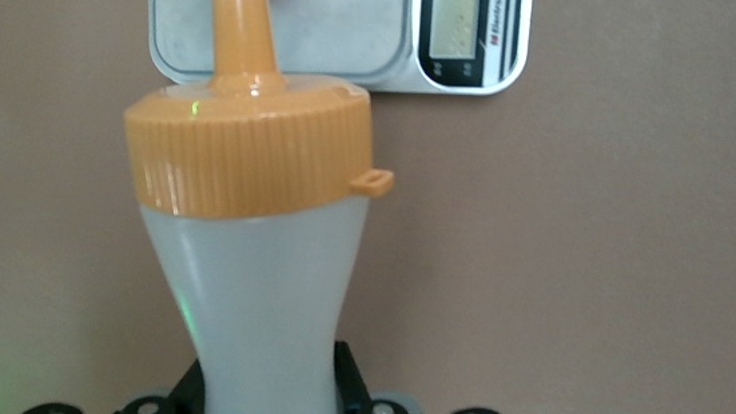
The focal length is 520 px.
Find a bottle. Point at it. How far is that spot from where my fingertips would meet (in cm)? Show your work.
Where the fingertips would meet: at (282, 369), depth: about 16.4 cm
Bottle: at (257, 179), depth: about 8.8 cm
Forward = object depth - fingertip depth = 8.8 - 16.4 = -7.6 cm
Right of the fingertips: about 0.1 cm
Down from the fingertips: about -6.0 cm
Total distance = sqrt(forward^2 + right^2 + down^2) = sqrt((-7.6)^2 + 0.1^2 + (-6.0)^2) = 9.7 cm
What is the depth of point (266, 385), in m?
0.106
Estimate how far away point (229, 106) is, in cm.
8.9
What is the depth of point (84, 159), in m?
0.363
